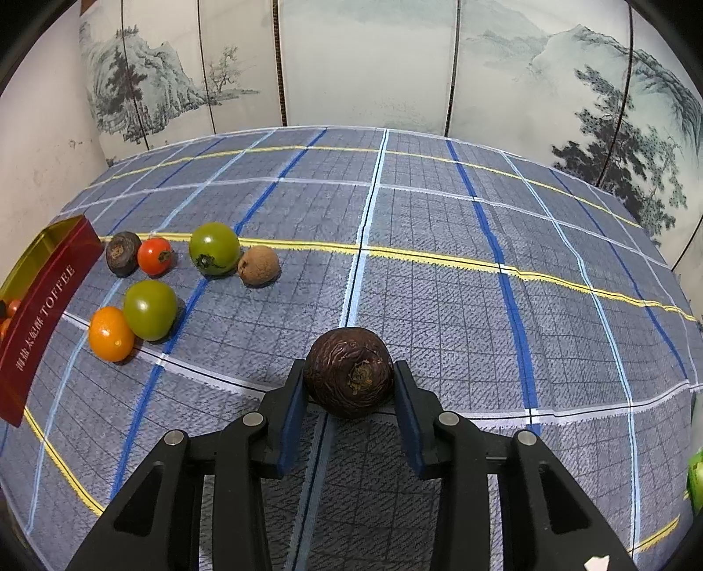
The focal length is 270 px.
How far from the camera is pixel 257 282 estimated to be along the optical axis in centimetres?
16.0

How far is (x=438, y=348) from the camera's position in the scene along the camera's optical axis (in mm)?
138

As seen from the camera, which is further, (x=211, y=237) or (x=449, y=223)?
(x=449, y=223)

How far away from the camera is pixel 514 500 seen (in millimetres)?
46

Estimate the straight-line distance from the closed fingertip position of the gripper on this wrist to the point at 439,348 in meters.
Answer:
0.049

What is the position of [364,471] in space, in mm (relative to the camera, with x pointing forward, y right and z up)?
(99, 7, -74)

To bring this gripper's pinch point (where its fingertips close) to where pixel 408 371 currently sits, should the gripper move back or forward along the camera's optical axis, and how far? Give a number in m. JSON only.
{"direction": "back", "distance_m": 0.024}

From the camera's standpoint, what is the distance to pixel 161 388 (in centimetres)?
12.0

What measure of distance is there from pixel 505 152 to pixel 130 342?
573mm

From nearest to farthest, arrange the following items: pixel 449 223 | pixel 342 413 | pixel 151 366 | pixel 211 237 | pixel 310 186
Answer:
pixel 342 413 < pixel 151 366 < pixel 211 237 < pixel 449 223 < pixel 310 186

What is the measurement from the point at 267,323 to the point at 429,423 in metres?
0.106

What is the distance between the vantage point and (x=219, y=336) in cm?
14.3

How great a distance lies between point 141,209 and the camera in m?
0.257

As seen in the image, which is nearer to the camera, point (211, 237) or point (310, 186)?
point (211, 237)

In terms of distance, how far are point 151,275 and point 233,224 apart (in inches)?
3.36

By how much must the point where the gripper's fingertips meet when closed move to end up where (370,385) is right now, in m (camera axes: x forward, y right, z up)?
(-0.026, 0.007, 0.002)

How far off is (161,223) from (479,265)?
0.303m

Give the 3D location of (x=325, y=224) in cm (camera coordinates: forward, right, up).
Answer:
(20.9, -1.9, 5.8)

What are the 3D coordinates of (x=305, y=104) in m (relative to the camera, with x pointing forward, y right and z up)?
(0.653, -0.131, 0.583)

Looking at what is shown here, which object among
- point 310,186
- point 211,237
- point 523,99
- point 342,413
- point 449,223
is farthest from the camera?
point 523,99

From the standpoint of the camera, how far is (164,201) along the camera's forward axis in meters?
0.262

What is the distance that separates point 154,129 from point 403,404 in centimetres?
159.0

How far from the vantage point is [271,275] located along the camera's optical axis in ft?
0.531

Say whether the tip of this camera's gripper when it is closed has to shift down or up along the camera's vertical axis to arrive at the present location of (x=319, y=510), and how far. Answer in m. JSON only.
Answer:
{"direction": "down", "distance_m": 0.053}

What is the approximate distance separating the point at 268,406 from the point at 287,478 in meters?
0.044

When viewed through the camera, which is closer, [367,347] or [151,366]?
[367,347]

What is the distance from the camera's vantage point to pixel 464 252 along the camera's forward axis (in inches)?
7.40
